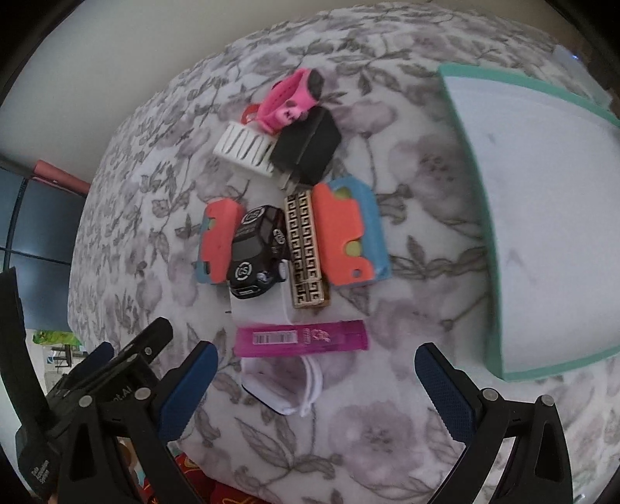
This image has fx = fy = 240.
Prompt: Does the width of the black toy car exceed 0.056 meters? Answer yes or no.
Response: no

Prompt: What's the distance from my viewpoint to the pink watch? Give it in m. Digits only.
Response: 0.124

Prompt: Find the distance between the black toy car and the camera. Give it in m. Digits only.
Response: 0.134

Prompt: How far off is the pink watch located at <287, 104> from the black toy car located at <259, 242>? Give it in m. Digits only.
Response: 0.092

